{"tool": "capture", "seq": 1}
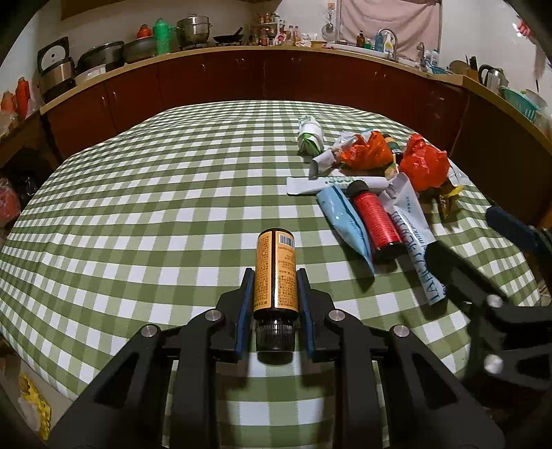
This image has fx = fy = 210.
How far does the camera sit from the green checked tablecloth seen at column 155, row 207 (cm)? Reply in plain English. Maybe 17.2 centimetres.
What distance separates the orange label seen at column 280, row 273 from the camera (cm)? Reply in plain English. 11.0 centimetres or so.
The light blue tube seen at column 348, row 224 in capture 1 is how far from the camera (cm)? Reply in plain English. About 14.9 centimetres.
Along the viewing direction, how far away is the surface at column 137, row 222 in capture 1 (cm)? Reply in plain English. Close to 15.9 centimetres.
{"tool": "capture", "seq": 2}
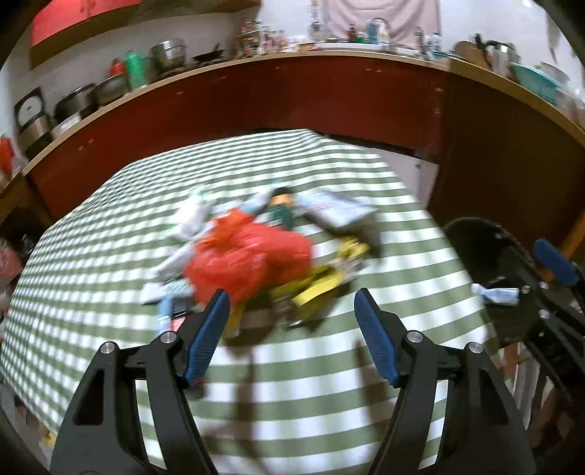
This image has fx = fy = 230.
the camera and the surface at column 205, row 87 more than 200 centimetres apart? nope
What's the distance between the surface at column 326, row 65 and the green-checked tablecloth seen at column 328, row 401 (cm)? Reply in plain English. About 174.9 centimetres, straight-line.
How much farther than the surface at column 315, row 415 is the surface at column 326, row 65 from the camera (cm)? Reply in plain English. Around 113.7 centimetres deeper.
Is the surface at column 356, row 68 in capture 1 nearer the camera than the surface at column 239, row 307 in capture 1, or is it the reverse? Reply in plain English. the surface at column 239, row 307 in capture 1
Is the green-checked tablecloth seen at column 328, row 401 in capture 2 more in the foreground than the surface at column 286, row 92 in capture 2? yep
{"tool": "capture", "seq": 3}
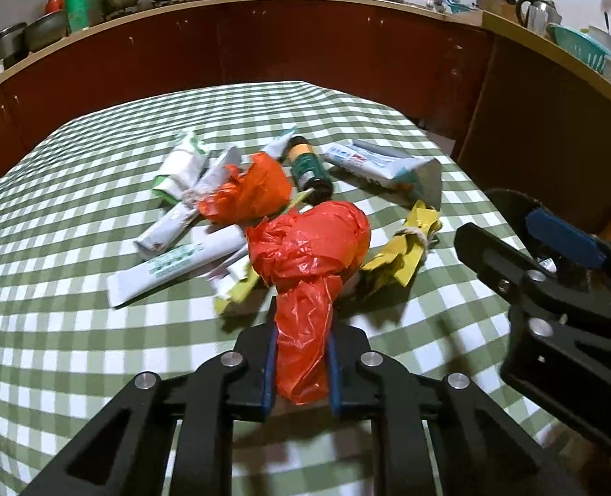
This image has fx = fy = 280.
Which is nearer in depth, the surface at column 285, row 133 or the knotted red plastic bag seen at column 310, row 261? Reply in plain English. The knotted red plastic bag seen at column 310, row 261, by the look of it.
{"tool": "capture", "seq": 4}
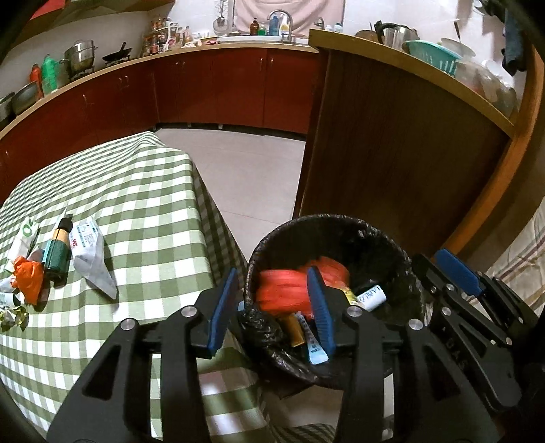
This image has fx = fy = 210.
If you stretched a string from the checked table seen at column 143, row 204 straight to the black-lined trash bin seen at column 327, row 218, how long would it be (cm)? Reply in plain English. Around 22.3 centimetres, point to point.
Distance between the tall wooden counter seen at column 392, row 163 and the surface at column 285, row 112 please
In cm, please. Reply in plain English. Just about 120.5 centimetres.
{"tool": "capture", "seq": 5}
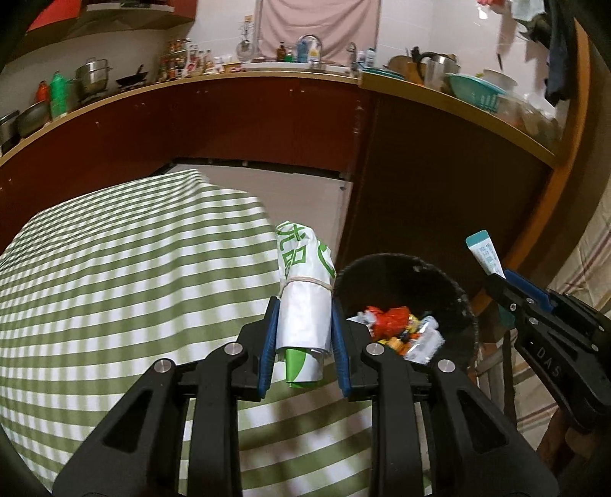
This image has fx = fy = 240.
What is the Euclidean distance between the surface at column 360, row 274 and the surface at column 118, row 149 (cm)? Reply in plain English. Estimated: 159.4 centimetres.
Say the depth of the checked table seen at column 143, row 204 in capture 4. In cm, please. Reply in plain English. Estimated at 18.1 centimetres.
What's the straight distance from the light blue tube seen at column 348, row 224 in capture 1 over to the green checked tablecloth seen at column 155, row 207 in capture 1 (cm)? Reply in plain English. approx 16.6 centimetres
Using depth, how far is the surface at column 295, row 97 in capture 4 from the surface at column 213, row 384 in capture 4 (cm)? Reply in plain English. That's roughly 157.8 centimetres.
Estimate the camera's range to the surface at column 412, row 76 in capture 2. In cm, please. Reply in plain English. I'd estimate 103.5 centimetres.
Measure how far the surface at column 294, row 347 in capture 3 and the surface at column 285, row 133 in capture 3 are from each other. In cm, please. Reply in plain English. Around 22.2 centimetres, point to point.
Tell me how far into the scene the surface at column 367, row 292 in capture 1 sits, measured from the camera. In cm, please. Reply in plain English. It's roughly 12.1 centimetres from the lens.
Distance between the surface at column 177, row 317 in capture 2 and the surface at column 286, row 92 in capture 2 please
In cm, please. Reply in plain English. About 184.1 centimetres, straight-line.
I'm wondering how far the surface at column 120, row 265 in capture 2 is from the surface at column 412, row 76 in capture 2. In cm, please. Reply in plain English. Roughly 167.1 centimetres.
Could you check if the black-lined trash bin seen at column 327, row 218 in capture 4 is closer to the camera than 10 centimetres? nope
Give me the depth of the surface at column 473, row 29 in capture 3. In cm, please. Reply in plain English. About 43.2 centimetres.
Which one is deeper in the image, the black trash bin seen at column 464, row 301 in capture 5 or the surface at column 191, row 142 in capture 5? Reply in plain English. The surface at column 191, row 142 in capture 5 is more distant.
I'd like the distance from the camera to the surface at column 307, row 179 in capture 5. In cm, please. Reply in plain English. Approximately 165.3 centimetres.
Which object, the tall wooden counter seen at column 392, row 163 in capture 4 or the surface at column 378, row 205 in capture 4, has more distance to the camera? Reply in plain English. I'd go with the surface at column 378, row 205 in capture 4.
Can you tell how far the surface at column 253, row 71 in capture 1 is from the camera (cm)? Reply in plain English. The depth is 148.9 centimetres.
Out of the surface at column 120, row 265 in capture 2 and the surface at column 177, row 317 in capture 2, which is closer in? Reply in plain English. The surface at column 177, row 317 in capture 2 is closest.
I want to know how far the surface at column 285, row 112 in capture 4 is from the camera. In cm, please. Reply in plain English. 141.6 centimetres or so.
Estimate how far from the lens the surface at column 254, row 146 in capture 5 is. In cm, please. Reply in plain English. Estimated at 158.8 centimetres.
